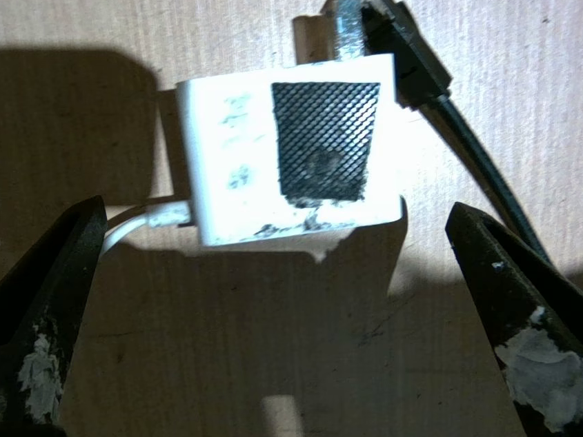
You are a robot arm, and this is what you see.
Input: distance from camera to pixel (x=70, y=86)?
Output: 13.0 centimeters
Input: distance from camera to the white adapter near (x=295, y=153)?
Output: 12.2 centimeters
Input: distance from camera to pixel (x=121, y=43)?
Output: 13.2 centimeters
Input: distance from camera to pixel (x=433, y=131)?
Output: 15.7 centimeters
